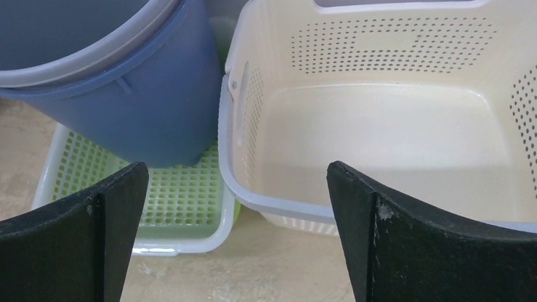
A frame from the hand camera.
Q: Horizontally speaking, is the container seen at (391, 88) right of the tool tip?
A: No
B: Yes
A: B
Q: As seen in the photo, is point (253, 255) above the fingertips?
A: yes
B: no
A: B
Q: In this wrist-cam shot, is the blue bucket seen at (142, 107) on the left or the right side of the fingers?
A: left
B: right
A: A
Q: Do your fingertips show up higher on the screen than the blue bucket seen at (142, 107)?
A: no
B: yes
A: A
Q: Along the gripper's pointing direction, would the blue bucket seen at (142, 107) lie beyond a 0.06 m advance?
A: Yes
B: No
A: A
